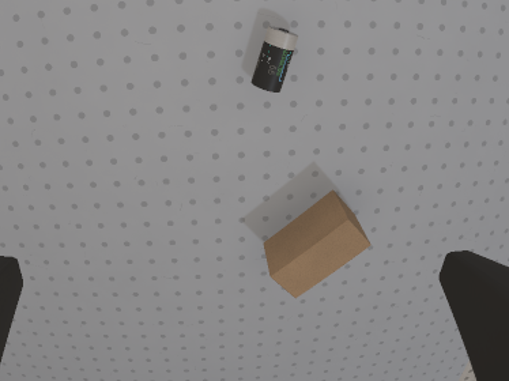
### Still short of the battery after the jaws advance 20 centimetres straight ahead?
Yes

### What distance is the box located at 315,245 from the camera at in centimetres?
About 38.8 centimetres

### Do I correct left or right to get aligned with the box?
Right

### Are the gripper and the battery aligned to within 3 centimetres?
No

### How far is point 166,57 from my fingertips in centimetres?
About 30.4 centimetres

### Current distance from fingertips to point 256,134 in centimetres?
About 31.8 centimetres

